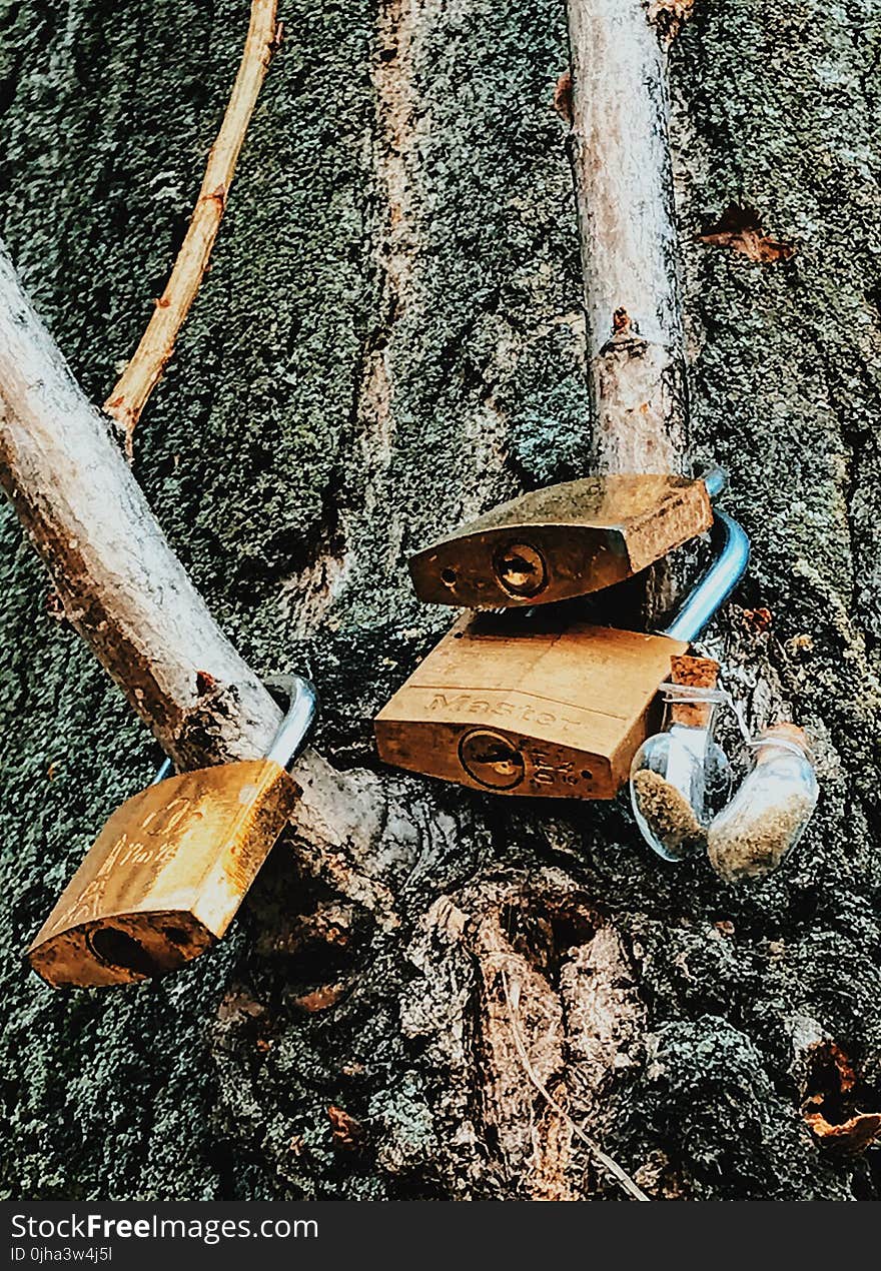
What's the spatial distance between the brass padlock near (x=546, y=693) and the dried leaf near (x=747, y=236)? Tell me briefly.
Looks like 136 millimetres.
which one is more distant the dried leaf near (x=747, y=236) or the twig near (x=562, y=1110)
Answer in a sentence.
The dried leaf is further away.
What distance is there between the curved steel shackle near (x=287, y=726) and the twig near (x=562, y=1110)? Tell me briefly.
Straight line: 67 millimetres.
